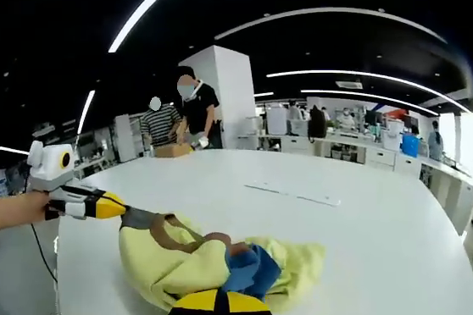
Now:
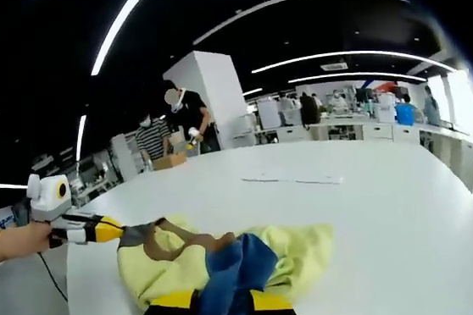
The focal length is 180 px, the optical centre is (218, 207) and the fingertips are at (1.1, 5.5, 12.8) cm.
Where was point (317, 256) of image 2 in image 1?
[310, 273]
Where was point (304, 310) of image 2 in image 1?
out of view
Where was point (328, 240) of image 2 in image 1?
[319, 260]
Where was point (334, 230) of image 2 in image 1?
[326, 251]
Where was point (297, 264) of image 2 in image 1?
[294, 277]
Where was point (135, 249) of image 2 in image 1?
[141, 232]
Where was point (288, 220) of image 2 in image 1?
[286, 234]
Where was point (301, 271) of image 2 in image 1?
[297, 284]
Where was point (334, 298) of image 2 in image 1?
[322, 312]
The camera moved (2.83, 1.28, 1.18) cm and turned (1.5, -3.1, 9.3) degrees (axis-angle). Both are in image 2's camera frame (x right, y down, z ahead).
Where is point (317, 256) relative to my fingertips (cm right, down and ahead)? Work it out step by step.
In image 1: (310, 273)
Lens distortion: too large to triangulate
Depth by eye ~ 17.7 cm
Right of the camera ~ 11.2 cm
Down from the camera ~ 5.7 cm
From the fingertips = (right, down, depth) - fingertips = (11.2, 5.7, 17.7) - (1.1, 5.5, 12.8) = (10.1, 0.2, 4.9) cm
Between the fingers? no
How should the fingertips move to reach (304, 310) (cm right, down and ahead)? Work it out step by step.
In image 1: out of view, so can't triangulate
Depth by eye ~ 13.8 cm
Right of the camera ~ 8.3 cm
Down from the camera ~ 9.9 cm
From the fingertips = (right, down, depth) - fingertips = (8.3, 9.9, 13.8) - (1.1, 5.5, 12.8) = (7.2, 4.4, 1.0) cm
Between the fingers? no
